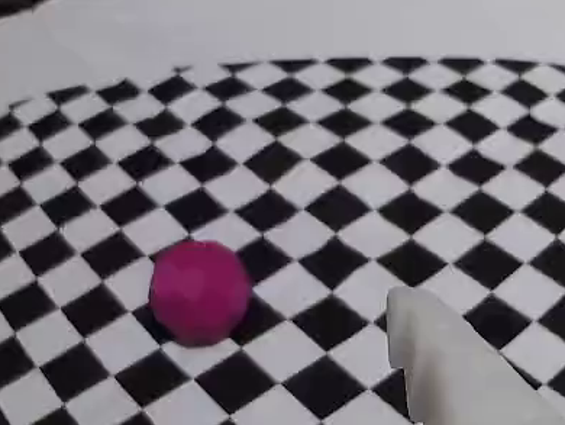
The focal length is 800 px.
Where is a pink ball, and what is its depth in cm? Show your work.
Position in the image: (200, 286)
Edges: (199, 242), (199, 344)
Size in the image = 344 - 242 = 102 px
True size ≈ 3.3 cm
Distance = focal length · true size / size in the image = 800 · 3.3 / 102 = 25.9 cm
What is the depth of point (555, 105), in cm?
36.4
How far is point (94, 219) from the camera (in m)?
0.32
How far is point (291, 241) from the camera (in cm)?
30.1
